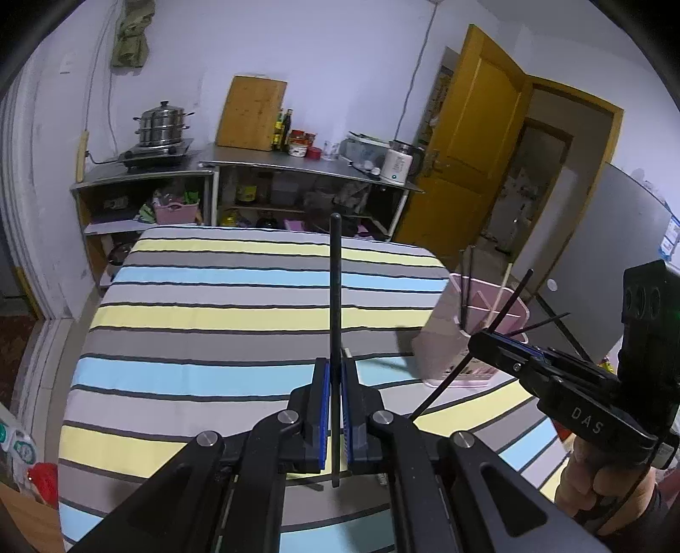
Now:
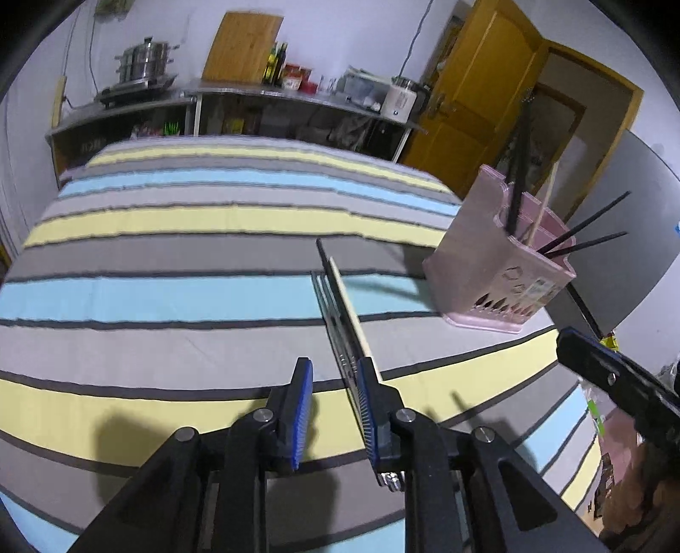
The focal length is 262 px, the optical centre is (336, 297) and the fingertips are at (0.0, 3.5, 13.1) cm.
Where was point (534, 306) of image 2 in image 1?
[494, 367]
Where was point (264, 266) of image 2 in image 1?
[302, 356]
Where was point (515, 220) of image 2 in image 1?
[465, 319]
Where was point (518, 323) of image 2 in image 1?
[485, 379]
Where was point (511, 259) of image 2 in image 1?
[465, 345]
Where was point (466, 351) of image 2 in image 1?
[442, 403]
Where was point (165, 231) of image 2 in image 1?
[229, 329]
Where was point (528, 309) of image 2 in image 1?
[491, 370]
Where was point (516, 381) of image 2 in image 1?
[483, 420]
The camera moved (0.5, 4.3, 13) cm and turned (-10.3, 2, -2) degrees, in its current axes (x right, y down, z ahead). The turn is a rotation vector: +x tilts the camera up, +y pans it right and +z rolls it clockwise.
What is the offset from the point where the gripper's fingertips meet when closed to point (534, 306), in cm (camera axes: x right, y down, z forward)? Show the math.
Match in image 1: (494, 367)
Lens distortion: too large to triangulate
Depth ≈ 24.5 cm
Right of the camera ≈ 23.4 cm
Down from the camera ≈ 1.1 cm
From the fingertips = (right, down, depth) − fingertips = (23.4, 1.1, 24.5) − (0.0, 3.5, 13.1) = (23.4, -2.4, 11.4) cm
Is that point where the fingertips would close? no
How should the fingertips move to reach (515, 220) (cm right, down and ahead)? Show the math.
Match in image 1: (465, 319)
Lens distortion: too large to triangulate
Depth ≈ 16.5 cm
Right of the camera ≈ 14.2 cm
Down from the camera ≈ -6.1 cm
From the fingertips = (right, down, depth) − fingertips = (14.2, -6.1, 16.5) − (0.0, 3.5, 13.1) = (14.2, -9.6, 3.4) cm
Is that point where the fingertips would close? no
